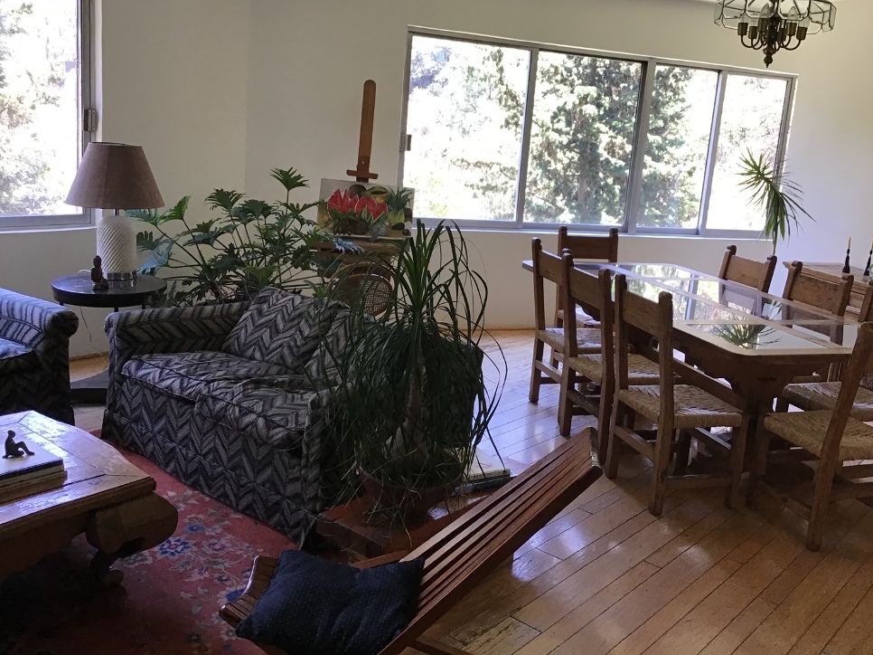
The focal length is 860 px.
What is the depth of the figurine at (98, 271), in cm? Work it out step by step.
Edge pixels: (95, 255), (104, 290)
Real span ≈ 19.3 cm
Span in pixels = √((104 - 95)² + (290 - 255)²) = 36 px
Depth = focal length · real span / span in pixels = 860 · 19.3 / 36 = 461.1 cm
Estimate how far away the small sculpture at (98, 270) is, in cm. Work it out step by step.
Edge pixels: (95, 254), (103, 290)
Real span ≈ 19.5 cm
Span in pixels = √((103 - 95)² + (290 - 254)²) = 37 px
Depth = focal length · real span / span in pixels = 860 · 19.5 / 37 = 453.2 cm
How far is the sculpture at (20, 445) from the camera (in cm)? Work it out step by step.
Edge pixels: (4, 453), (34, 453)
Real span ≈ 9.1 cm
Span in pixels = 34 - 4 = 30 px
Depth = focal length · real span / span in pixels = 860 · 9.1 / 30 = 260.9 cm
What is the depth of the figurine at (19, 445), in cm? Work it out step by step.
Edge pixels: (5, 452), (34, 452)
Real span ≈ 9.1 cm
Span in pixels = 34 - 5 = 29 px
Depth = focal length · real span / span in pixels = 860 · 9.1 / 29 = 269.9 cm
